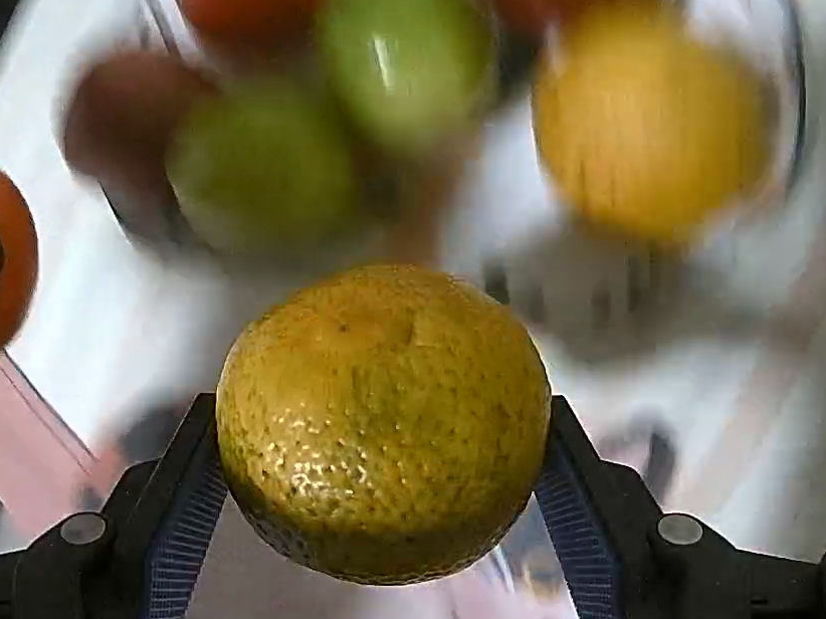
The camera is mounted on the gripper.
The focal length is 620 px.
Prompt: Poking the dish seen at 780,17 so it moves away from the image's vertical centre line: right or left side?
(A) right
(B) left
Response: (B)

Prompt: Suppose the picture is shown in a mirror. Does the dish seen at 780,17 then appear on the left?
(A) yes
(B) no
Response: (A)

